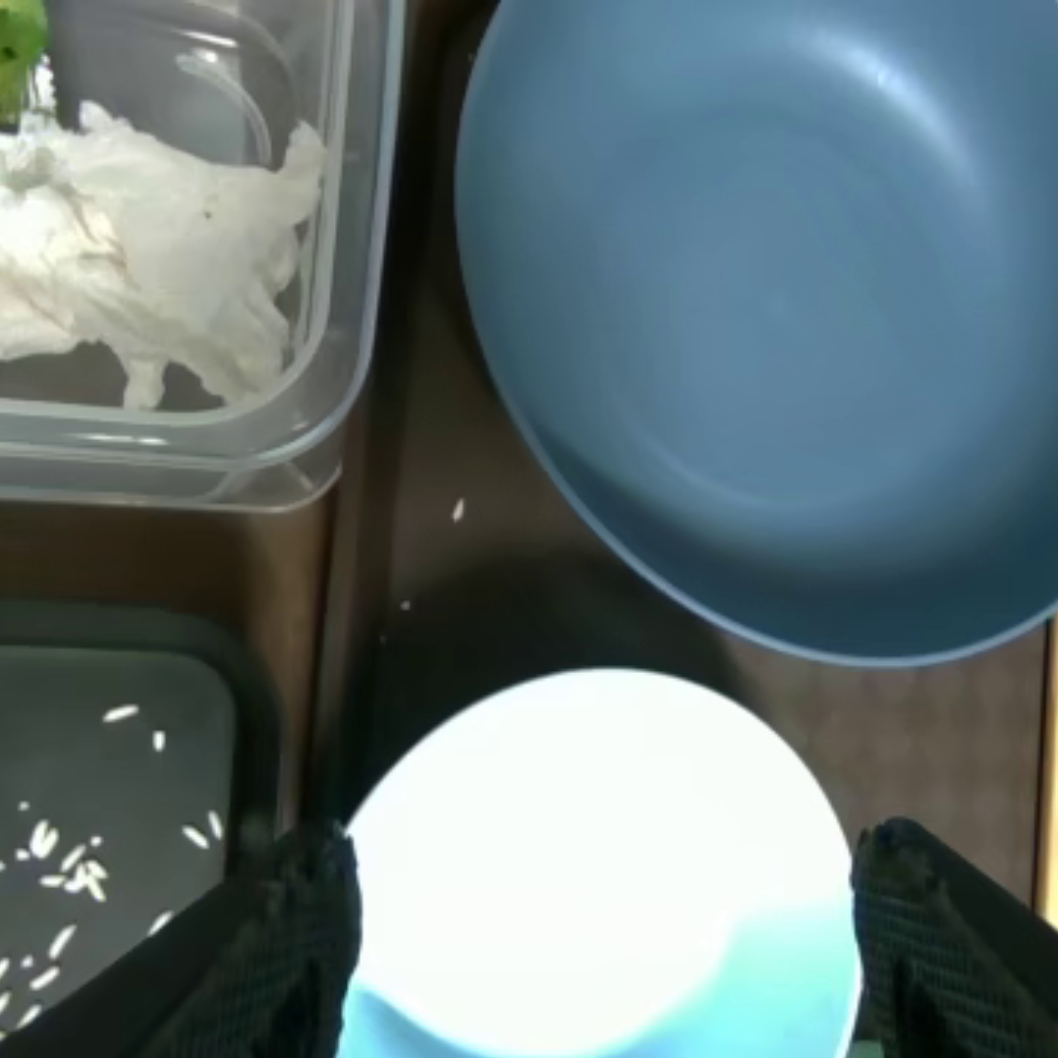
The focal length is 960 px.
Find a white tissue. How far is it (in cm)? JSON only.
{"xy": [81, 237], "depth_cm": 18.1}
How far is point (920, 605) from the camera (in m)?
0.24
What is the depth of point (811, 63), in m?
0.27
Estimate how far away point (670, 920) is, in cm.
24.0
